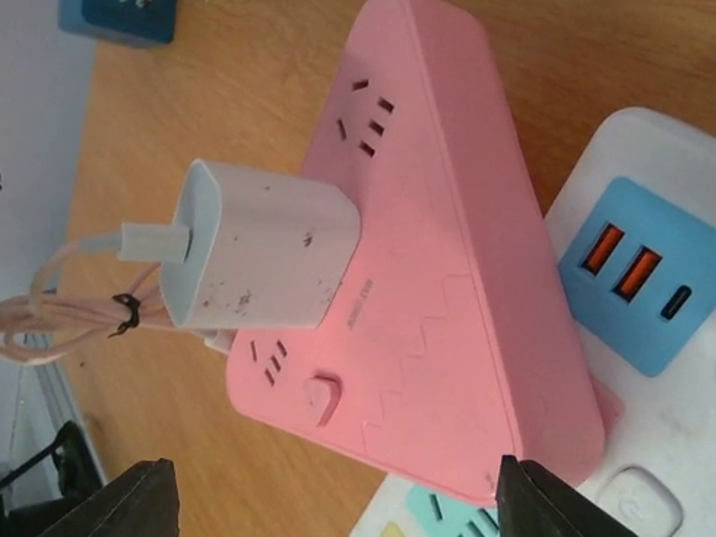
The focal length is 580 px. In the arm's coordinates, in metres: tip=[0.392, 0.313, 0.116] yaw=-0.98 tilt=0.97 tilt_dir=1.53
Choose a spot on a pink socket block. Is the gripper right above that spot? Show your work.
Pink socket block: pixel (440, 366)
Spot straight below the gripper: (483, 452)
Error right in the picture ≈ -0.013 m
Error up in the picture ≈ 0.018 m
Picture right, in the arm's axes = (cos(yaw), sin(yaw)) = (cos(-0.98), sin(-0.98)) = (0.557, -0.830)
Picture up, in the arm's axes = (-sin(yaw), cos(yaw)) = (0.830, 0.557)
Move = error right * picture right + error up * picture up = -0.013 * (0.557, -0.830) + 0.018 * (0.830, 0.557) = (0.008, 0.021) m
Goal = tip + move = (0.392, 0.313) + (0.008, 0.021) = (0.400, 0.334) m
Length of the move = sqrt(0.008^2 + 0.021^2) = 0.022 m
Lined up (within 0.02 m)? 0.022 >= 0.02, so no
